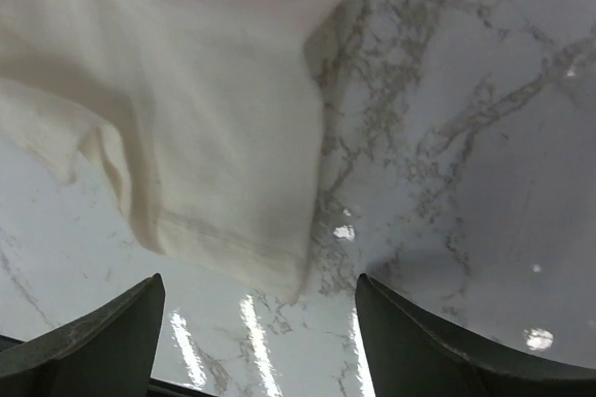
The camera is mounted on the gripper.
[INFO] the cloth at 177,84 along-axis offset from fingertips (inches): 2.2
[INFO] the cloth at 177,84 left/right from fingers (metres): left: 0.030
